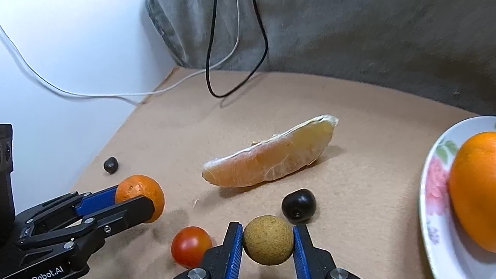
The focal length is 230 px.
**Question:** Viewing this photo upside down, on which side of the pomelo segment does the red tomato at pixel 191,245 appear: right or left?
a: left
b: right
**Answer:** b

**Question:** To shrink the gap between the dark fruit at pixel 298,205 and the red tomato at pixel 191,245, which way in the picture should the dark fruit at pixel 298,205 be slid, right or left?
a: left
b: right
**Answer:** a

